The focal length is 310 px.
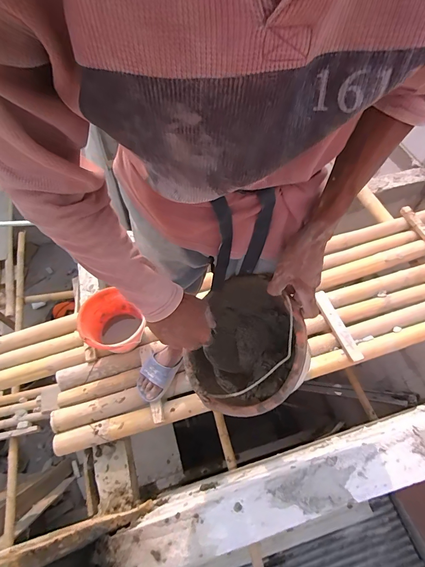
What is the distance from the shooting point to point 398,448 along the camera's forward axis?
1.809ft

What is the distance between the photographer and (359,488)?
0.52 metres

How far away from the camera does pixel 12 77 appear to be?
0.656 feet

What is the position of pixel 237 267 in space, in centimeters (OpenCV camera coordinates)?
(4.7, -3.0, 58.0)

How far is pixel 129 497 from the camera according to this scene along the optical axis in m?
1.01

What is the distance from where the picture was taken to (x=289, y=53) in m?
0.17

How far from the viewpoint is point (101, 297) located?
114.7 centimetres

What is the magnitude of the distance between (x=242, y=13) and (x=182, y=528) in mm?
659

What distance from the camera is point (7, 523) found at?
2026 mm

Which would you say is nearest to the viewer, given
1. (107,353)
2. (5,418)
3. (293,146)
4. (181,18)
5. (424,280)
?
(181,18)

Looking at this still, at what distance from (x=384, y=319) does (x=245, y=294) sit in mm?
876

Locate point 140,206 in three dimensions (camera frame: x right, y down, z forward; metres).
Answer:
(-0.115, -0.122, 0.497)

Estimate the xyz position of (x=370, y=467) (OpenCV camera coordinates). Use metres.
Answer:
(0.272, 0.316, 0.538)

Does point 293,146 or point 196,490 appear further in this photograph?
point 196,490

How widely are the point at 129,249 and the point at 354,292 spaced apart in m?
1.14

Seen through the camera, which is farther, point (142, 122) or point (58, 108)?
point (58, 108)

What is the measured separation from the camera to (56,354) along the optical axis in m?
1.20

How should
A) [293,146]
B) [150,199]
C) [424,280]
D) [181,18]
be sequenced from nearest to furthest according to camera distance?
[181,18], [293,146], [150,199], [424,280]

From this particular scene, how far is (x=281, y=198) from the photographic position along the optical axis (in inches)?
17.43

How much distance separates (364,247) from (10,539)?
2746 mm

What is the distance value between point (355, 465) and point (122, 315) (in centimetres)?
93.5

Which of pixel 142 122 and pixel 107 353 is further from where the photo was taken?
pixel 107 353

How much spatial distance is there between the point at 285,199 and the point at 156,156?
25.4 cm
